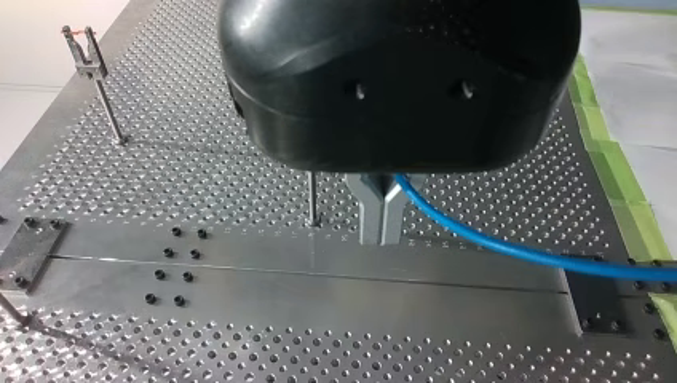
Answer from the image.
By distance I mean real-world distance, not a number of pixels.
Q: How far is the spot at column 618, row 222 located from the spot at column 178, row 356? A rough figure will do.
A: 53 cm
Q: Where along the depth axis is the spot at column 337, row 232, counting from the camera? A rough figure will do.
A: 58 cm
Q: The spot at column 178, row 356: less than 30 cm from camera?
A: nope
